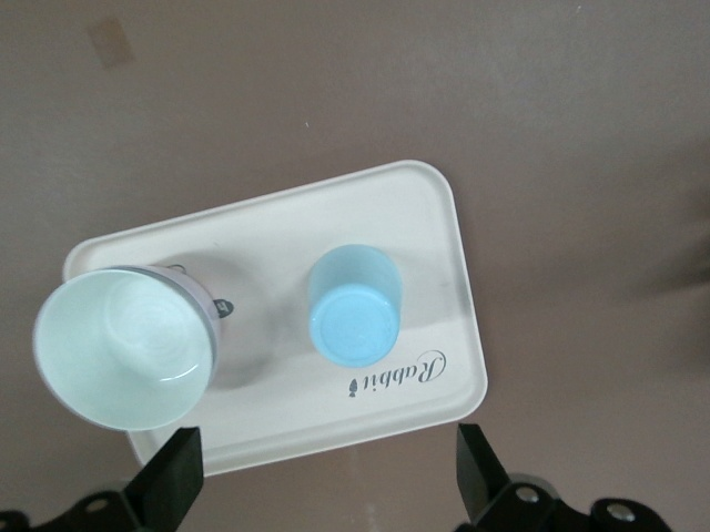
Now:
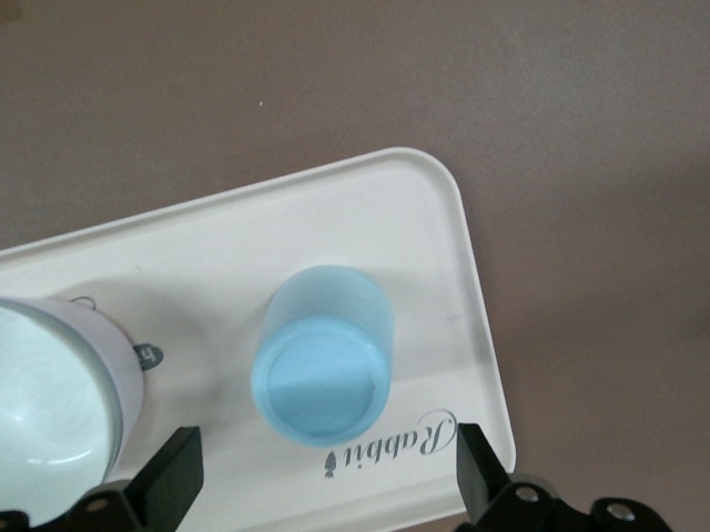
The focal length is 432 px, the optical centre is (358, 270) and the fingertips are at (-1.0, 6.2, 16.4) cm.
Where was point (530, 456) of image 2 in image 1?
[499, 386]
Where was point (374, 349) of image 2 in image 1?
[389, 306]
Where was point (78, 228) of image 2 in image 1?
[171, 215]
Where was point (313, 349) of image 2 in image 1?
[350, 306]
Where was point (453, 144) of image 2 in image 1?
[448, 156]
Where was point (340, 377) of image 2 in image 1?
[367, 324]
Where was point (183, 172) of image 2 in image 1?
[248, 174]
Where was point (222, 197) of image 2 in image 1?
[277, 195]
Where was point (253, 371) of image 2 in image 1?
[310, 320]
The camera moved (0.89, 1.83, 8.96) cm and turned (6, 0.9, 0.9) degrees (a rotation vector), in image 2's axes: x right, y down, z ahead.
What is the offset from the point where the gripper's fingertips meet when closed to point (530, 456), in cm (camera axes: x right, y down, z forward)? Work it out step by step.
Same point in image 1: (499, 386)
Lens distortion: small
Without the rotation = (499, 386) rotated by (-6, -0.9, -0.9) degrees = (498, 433)
Shift in x = 498 - 530 = -32 px
Pixels from centre = 498 - 358 = 140 px
Depth = (focal length × move right - pixels from centre × move ahead) / shift = (432 × 0.89 - 140 × 8.96) / (-32) = (384.48 - 1254.4) / (-32) = -869.92 / (-32) = 27.2 cm
Right of the camera ≈ 10.9 cm
Down from the camera ≈ 11.8 cm
Offset = (right, down, depth) - fingertips = (10.9, 11.8, 27.2) - (-1.0, 6.2, 16.4) = (11.9, 5.6, 10.8) cm
Would closing now pinch that exact spot? no
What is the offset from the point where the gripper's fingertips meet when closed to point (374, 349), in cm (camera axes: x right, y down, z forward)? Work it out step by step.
Same point in image 1: (389, 306)
Lens distortion: small, but the parallax is too slight for a reliable depth
Depth ≈ 17.1 cm
Right of the camera = (x - centre x) × depth / focal length = (374 - 358) × 17.1 / 432 = 0.6 cm
Down from the camera = (y - centre y) × depth / focal length = (349 - 270) × 17.1 / 432 = 3.1 cm
Offset = (right, down, depth) - fingertips = (0.6, 3.1, 17.1) - (-1.0, 6.2, 16.4) = (1.6, -3.1, 0.7) cm
Would closing now pinch that exact spot? no
